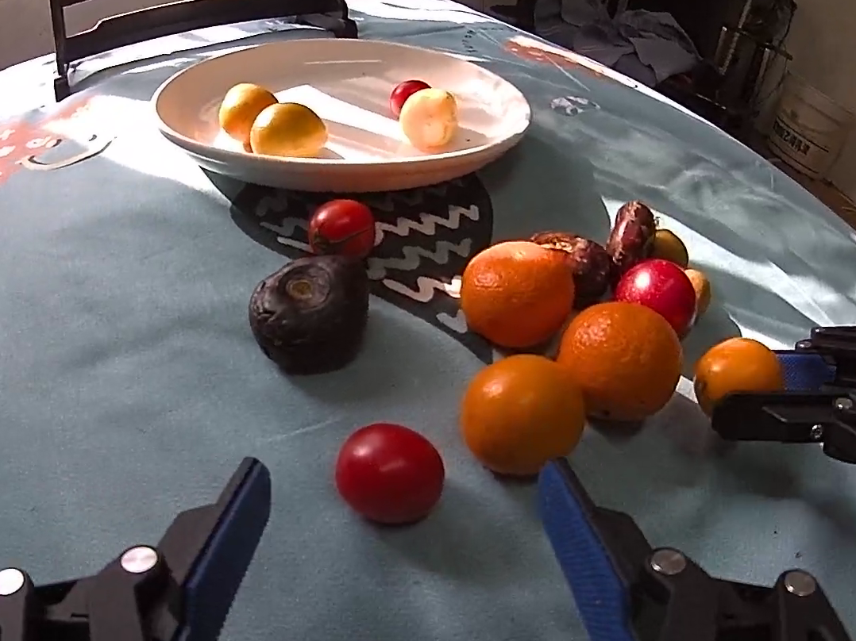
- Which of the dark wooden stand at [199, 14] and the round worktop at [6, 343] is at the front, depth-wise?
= round worktop
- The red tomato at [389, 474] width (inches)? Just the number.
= 1.2
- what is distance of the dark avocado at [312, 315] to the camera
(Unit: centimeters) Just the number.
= 16.5
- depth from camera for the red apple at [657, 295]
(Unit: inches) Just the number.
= 7.1
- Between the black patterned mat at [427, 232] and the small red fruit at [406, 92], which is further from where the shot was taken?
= small red fruit
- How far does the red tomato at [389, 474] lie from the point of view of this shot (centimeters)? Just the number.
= 12.6
